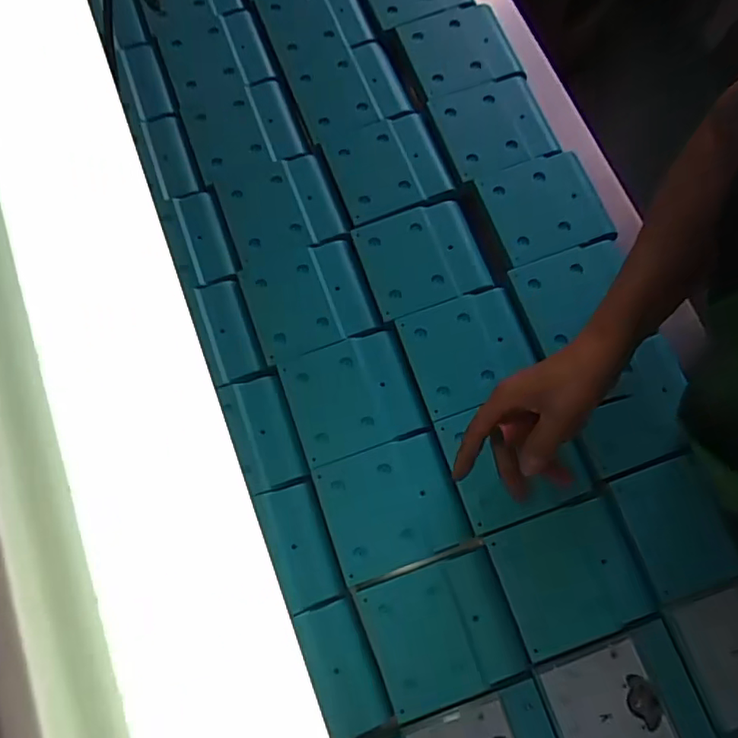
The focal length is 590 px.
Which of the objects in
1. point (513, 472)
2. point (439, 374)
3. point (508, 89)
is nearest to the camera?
point (513, 472)

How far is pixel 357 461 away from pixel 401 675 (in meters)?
0.17

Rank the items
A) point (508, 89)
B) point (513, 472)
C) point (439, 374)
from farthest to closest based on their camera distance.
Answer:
point (508, 89) > point (439, 374) > point (513, 472)

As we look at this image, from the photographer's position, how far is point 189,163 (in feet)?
1.97

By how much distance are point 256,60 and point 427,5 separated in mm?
195

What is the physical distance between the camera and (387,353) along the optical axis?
53.4 cm

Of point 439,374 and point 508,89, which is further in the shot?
point 508,89

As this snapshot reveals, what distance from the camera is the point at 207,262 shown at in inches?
22.36

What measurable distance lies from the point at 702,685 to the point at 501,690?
15.5cm

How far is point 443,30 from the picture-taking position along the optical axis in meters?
0.63

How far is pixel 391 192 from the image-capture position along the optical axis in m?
0.58

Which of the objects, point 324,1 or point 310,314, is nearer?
point 310,314

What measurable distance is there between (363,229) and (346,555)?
0.993ft

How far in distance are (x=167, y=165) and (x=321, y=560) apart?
419mm

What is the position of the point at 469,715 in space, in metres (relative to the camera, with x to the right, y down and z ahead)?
(0.078, 0.269, 0.450)

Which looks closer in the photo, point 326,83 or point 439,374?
point 439,374

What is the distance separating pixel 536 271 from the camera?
544 millimetres

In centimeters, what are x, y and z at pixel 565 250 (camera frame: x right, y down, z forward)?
(18.5, -11.1, 54.7)

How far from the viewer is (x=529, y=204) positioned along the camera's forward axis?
566mm

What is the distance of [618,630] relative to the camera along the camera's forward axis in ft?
1.49

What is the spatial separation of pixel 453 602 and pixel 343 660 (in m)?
0.10

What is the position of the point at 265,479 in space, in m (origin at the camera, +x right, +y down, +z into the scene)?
(-0.089, 0.095, 0.507)

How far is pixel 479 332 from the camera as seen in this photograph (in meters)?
0.53
